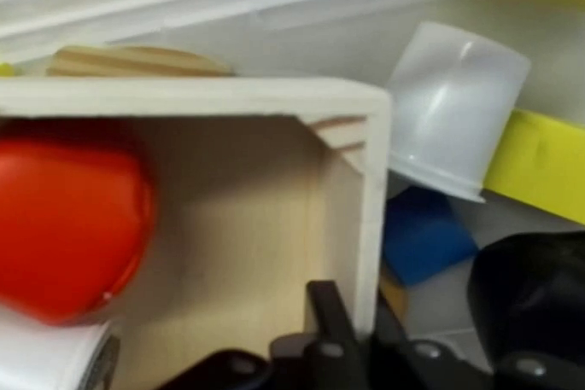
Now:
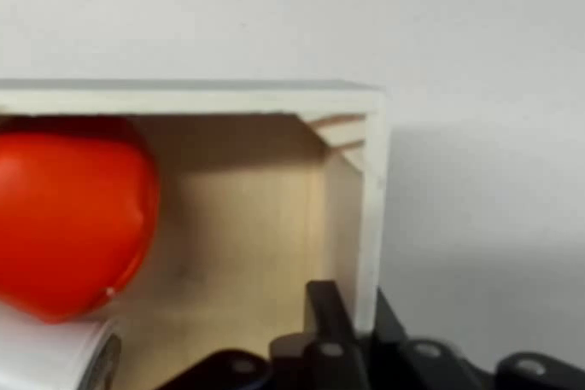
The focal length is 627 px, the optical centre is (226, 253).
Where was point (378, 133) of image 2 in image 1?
moved
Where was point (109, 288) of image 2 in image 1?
moved
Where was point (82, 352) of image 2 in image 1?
moved
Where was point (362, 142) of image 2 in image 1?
moved
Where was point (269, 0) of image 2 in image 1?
out of view
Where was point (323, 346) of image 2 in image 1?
on the gripper
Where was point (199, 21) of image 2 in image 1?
out of view
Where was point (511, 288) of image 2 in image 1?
out of view
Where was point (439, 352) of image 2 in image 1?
on the gripper
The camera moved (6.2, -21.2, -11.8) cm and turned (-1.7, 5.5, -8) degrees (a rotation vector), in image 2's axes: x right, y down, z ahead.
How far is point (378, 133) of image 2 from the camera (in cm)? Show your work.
Match in image 1: it moved, so can't triangulate
Estimated depth ≈ 11.9 cm
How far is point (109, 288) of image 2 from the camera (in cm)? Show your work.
Match in image 1: it moved, so can't triangulate
Estimated depth ≈ 14.7 cm
